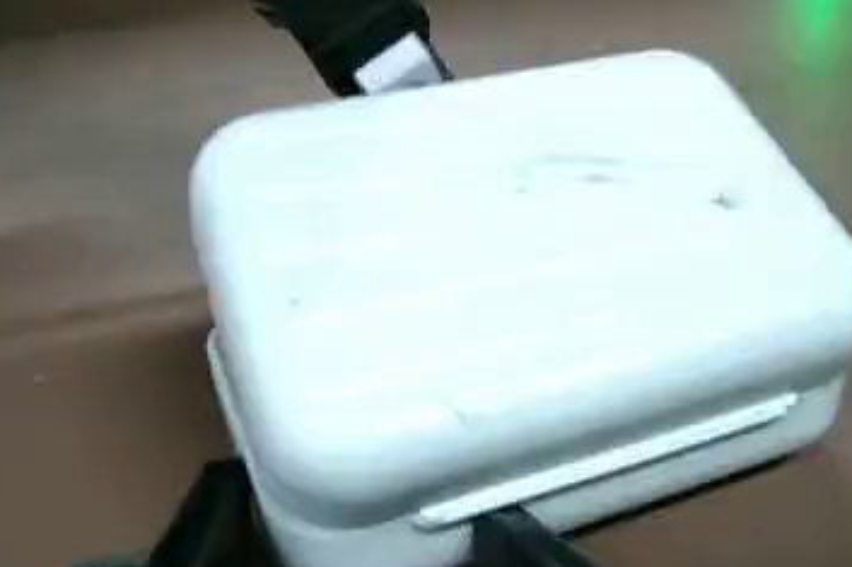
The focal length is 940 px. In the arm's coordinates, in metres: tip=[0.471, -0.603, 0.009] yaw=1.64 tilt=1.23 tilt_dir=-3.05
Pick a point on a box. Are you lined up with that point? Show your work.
Box: pixel (529, 288)
Spot straight below the gripper: (374, 509)
Offset right in the picture ≈ 0.027 m
Offset up in the picture ≈ 0.008 m
Picture right, in the arm's axes = (cos(yaw), sin(yaw)) = (cos(1.64), sin(1.64)) = (-0.069, 0.998)
Picture up, in the arm's axes = (-sin(yaw), cos(yaw)) = (-0.998, -0.069)
Move = offset right · picture right + offset up · picture up = 0.027 · (-0.069, 0.998) + 0.008 · (-0.998, -0.069) = (-0.010, 0.026) m
New position = tip + move = (0.471, -0.603) + (-0.010, 0.026) = (0.461, -0.577) m
Distance to move = √((-0.010)² + 0.026²) = 0.028 m
Lined up (within 0.02 m)? 0.028 ≥ 0.02, so no
